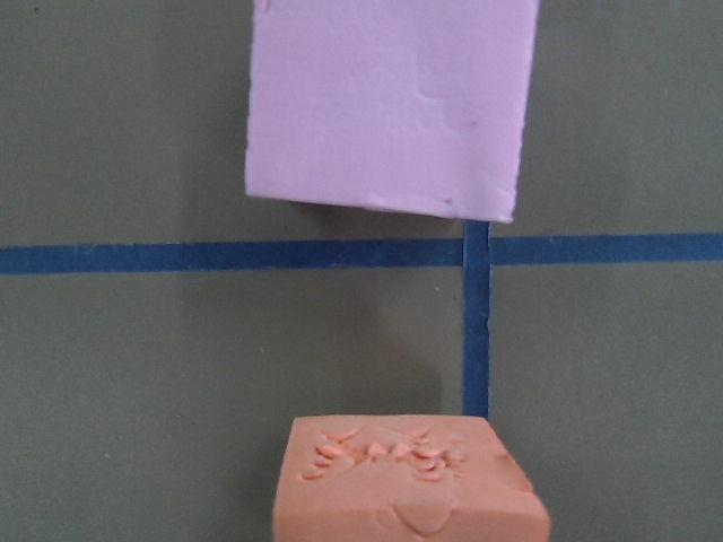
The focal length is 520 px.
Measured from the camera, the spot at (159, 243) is 17.9 centimetres away.
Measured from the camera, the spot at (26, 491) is 19.1 centimetres away.
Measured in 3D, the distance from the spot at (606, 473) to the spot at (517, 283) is 8.0 centimetres.
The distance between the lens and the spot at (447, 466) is 13.0 centimetres.
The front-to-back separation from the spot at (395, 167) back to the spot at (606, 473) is 7.6 centimetres.
